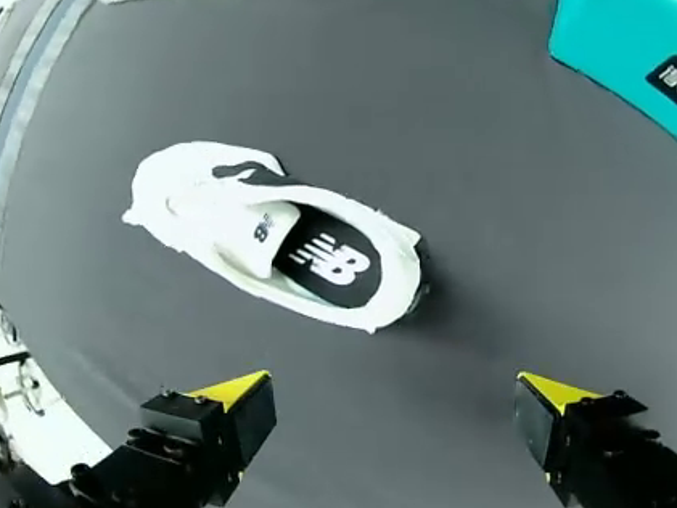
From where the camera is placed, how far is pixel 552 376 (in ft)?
0.829

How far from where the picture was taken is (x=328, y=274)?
0.255 m

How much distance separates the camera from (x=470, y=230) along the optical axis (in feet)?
0.891

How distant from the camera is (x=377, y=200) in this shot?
28.9 centimetres

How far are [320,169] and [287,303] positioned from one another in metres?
0.132

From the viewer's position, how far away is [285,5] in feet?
1.032

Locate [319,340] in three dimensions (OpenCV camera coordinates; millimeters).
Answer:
(-19, 77, 299)

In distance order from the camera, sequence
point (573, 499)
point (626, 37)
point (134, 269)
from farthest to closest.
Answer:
point (134, 269) → point (626, 37) → point (573, 499)

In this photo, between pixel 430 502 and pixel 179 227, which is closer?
pixel 179 227

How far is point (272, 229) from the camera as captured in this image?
228 millimetres

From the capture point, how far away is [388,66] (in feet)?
0.944

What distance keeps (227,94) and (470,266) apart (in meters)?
0.303

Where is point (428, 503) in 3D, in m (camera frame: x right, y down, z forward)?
(0.082, 0.264, 0.275)

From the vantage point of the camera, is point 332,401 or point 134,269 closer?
point 332,401

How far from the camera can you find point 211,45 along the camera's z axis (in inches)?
13.16

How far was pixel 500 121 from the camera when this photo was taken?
26.5 cm

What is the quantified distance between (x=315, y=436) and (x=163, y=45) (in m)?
0.513

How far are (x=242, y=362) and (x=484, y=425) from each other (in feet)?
0.793

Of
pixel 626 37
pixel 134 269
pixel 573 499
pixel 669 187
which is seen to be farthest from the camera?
pixel 134 269

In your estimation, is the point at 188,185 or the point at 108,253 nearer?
the point at 188,185

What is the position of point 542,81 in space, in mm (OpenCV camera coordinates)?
(192, -173, 254)

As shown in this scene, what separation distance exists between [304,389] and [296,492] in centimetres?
13.5

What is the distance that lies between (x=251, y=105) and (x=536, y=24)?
315mm
